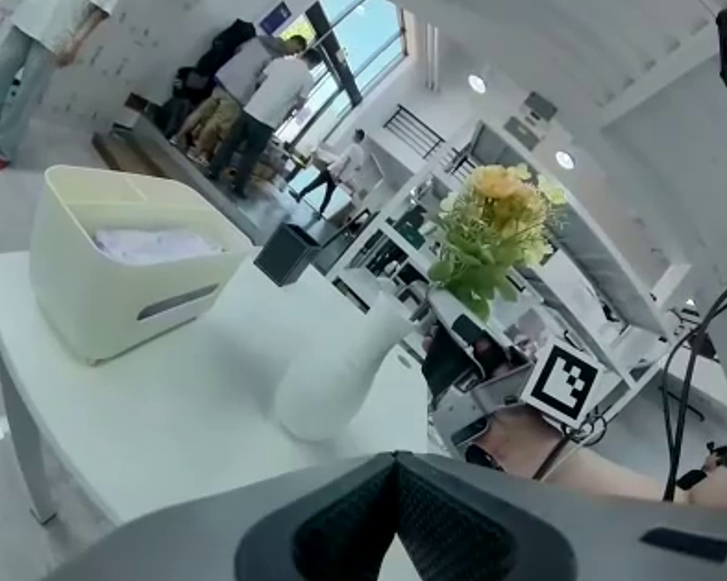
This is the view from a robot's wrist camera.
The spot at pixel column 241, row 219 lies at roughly 229 cm from the camera.
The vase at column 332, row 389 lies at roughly 29 cm from the camera.
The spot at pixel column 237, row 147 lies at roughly 241 cm from the camera.
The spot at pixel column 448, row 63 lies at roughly 569 cm from the camera.
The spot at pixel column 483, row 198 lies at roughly 24 cm from the camera.
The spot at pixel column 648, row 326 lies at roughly 140 cm from the camera.
